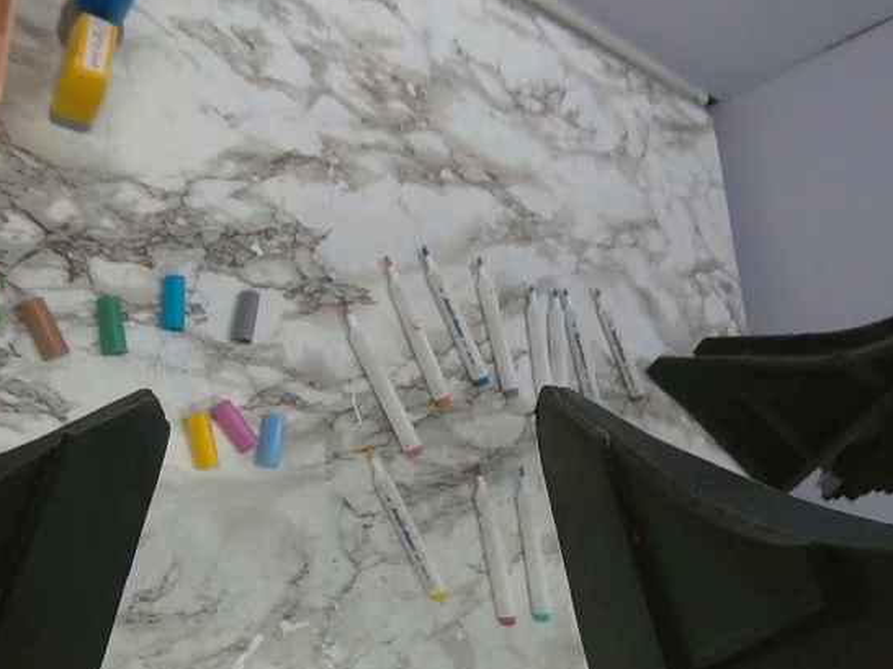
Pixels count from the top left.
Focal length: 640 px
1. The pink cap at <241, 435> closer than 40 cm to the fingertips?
yes
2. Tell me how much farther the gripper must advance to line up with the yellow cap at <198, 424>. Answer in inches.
Close to 4.0 in.
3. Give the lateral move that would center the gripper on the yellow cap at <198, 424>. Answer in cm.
About 9.1 cm left.
